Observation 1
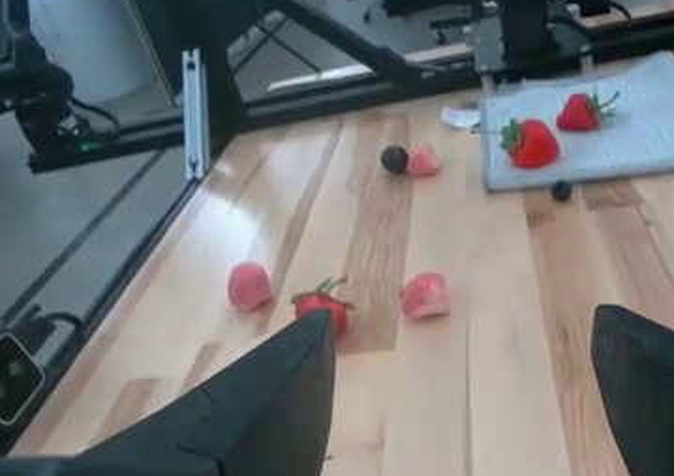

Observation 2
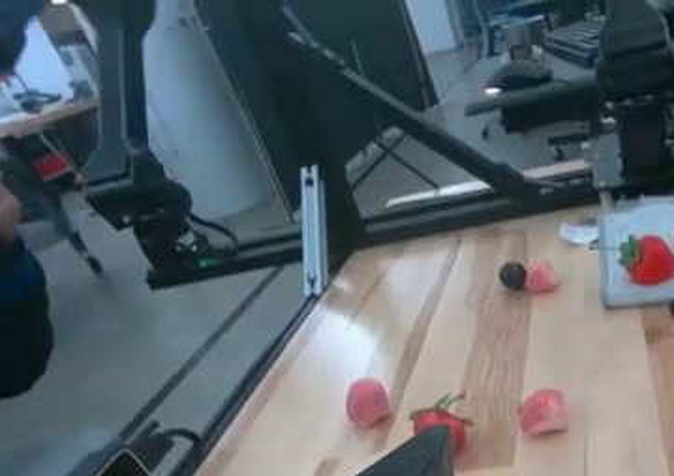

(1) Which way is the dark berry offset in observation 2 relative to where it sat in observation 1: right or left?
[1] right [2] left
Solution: 1
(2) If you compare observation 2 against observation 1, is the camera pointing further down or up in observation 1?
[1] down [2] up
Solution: 1
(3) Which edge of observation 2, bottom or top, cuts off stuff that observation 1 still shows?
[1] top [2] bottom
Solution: 2
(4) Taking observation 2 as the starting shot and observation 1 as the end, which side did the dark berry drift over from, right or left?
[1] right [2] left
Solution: 1
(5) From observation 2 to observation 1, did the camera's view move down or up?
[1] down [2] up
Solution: 1
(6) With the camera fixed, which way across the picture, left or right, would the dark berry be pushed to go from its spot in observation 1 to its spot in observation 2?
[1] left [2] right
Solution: 2
